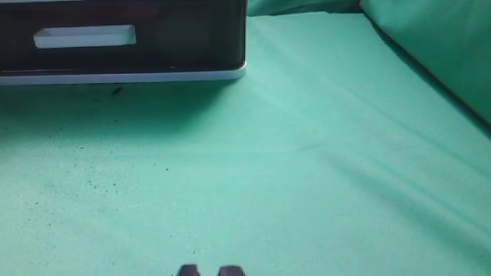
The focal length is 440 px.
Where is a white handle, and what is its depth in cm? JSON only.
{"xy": [102, 35], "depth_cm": 43.8}
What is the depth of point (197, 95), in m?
0.459
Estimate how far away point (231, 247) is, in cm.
28.8
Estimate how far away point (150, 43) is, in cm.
46.8
